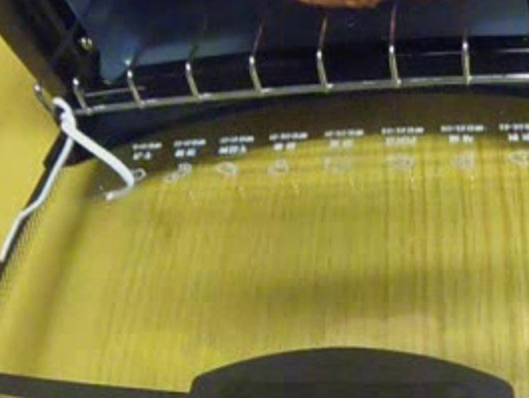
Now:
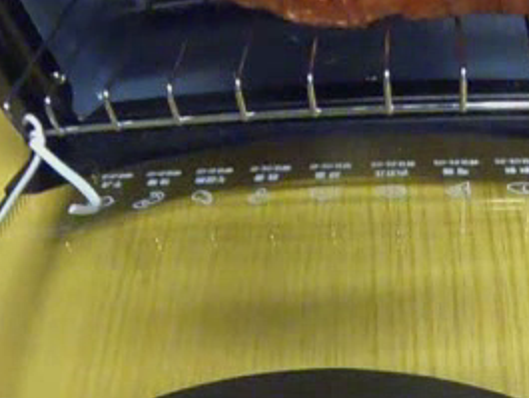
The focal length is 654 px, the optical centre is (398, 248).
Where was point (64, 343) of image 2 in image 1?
[98, 319]
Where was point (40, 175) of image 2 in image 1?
[75, 151]
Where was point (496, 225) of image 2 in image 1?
[506, 194]
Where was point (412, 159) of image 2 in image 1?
[420, 125]
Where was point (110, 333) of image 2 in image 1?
[140, 309]
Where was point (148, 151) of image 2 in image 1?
[173, 121]
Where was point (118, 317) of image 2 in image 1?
[148, 292]
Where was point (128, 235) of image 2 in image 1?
[156, 207]
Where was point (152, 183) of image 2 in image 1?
[179, 153]
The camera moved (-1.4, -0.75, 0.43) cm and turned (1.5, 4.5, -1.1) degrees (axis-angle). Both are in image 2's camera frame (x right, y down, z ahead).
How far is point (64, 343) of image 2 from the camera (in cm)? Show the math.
Same point in image 1: (98, 319)
Lens distortion: too large to triangulate
Depth ≈ 22.3 cm
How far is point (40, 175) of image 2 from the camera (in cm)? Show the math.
Same point in image 1: (75, 151)
Lens distortion: too large to triangulate
Depth ≈ 24.7 cm
